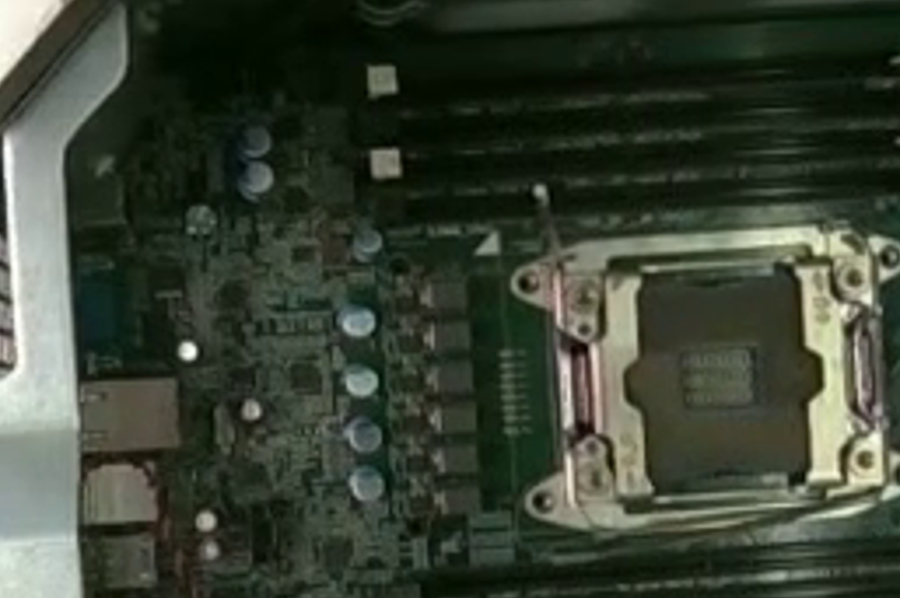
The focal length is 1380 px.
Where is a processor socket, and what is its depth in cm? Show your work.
Location: (716, 351)
Opposite edges: (558, 389), (880, 369)
Span in pixels = √((880 - 558)² + (389 - 369)²) = 323 px
True span ≈ 8.3 cm
Distance = focal length · true span / span in pixels = 1380 · 8.3 / 323 = 35.5 cm
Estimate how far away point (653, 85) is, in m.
0.352
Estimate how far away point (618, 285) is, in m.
0.350
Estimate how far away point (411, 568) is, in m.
0.356
